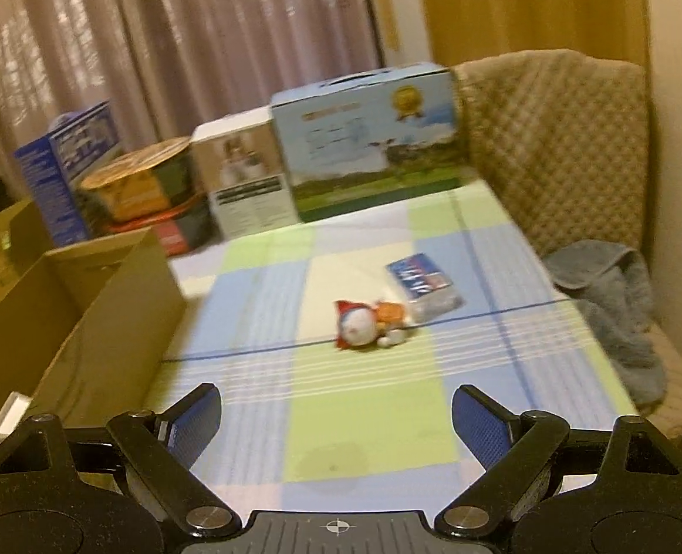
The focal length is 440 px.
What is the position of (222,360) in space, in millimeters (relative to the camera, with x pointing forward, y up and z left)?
(487, -96, 137)

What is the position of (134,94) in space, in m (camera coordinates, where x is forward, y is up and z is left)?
(1.441, 0.698, 0.784)

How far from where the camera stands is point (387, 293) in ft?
1.72

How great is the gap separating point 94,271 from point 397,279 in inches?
16.62

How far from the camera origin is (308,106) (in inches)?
23.89

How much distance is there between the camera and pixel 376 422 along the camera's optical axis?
37.7cm

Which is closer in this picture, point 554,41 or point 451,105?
point 451,105

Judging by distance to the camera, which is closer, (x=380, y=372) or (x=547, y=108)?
(x=380, y=372)

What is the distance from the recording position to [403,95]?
611 millimetres

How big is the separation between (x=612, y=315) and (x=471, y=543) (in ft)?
2.70

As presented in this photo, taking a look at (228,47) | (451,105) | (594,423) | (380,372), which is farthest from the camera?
(228,47)

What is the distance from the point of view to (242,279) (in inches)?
24.16

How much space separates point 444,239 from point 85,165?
616mm

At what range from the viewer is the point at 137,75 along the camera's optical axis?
4.601 ft

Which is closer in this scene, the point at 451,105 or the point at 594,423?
the point at 594,423

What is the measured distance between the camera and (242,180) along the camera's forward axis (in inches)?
26.28

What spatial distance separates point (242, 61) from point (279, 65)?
0.14 metres

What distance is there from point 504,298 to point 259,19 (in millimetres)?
1370

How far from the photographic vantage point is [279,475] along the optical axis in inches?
13.70

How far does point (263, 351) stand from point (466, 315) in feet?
0.76

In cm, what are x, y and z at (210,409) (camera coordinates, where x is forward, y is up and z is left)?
(11.9, -3.8, 3.8)

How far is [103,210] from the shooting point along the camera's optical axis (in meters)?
0.65

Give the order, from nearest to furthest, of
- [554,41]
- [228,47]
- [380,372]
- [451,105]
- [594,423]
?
[594,423], [380,372], [451,105], [554,41], [228,47]
